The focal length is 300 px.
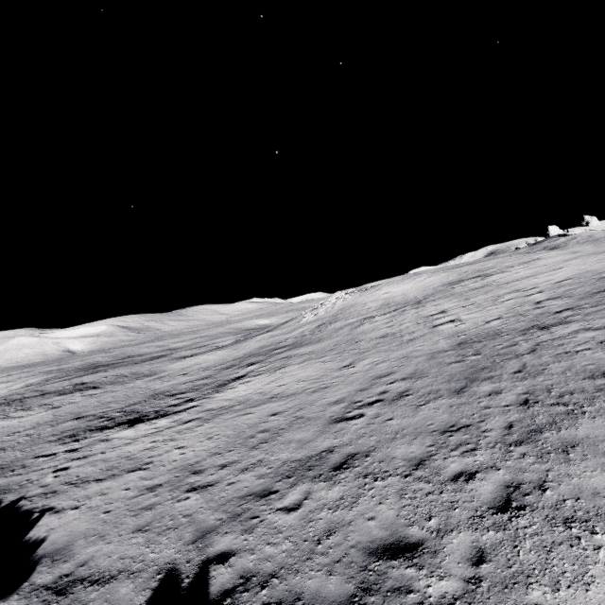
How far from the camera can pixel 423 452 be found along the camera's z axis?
831 centimetres

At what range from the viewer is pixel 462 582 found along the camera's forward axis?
494cm

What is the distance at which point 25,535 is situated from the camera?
950 cm

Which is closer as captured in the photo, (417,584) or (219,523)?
(417,584)

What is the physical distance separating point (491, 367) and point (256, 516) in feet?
32.8

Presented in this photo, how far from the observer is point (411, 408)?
10844 millimetres

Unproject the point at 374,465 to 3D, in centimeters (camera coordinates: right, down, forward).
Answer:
(200, 452, 838)

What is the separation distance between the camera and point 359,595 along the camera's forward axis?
5.20 metres

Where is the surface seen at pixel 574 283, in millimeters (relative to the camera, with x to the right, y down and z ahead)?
(16916, -1206, 18828)

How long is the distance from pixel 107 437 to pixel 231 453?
1050cm

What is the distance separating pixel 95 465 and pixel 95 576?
7.99m

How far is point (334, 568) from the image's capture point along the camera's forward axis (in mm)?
5824

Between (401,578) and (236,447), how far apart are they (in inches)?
316

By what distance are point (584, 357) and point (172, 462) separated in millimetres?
15732

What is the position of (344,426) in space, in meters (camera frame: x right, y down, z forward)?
(1.54, 4.55, 11.08)

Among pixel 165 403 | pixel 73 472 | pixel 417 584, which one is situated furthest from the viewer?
pixel 165 403

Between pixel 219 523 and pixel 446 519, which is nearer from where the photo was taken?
pixel 446 519

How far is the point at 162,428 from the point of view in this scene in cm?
1664

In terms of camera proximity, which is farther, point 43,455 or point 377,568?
point 43,455

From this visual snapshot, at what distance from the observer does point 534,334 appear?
13.5 meters

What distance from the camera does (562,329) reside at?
1303 centimetres

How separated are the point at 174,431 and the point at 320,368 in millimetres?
8915

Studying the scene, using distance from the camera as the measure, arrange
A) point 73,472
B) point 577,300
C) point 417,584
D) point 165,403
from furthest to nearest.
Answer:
point 165,403 > point 577,300 > point 73,472 > point 417,584
